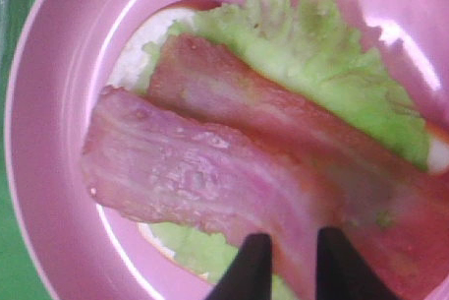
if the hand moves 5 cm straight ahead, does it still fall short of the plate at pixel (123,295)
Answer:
Yes
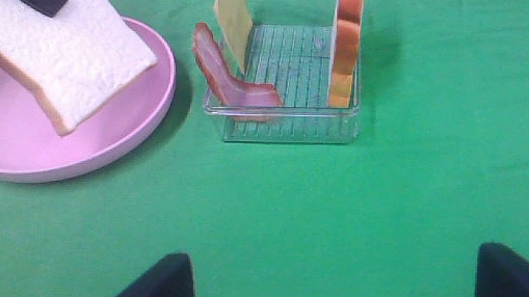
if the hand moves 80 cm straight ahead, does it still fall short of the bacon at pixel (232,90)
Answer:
No
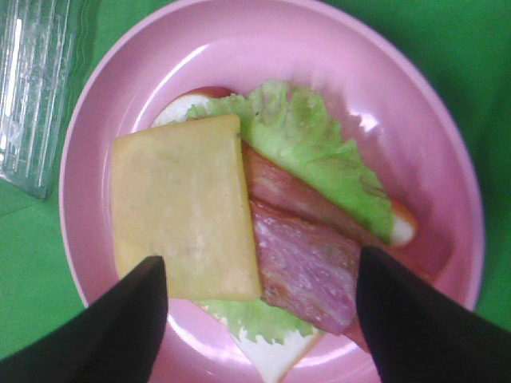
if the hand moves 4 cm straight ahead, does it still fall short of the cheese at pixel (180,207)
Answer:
Yes
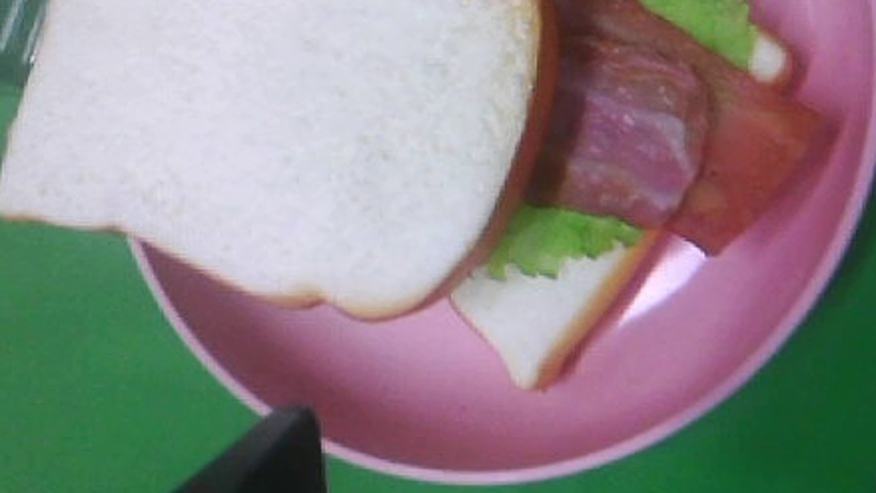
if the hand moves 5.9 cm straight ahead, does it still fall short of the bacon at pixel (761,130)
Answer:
Yes
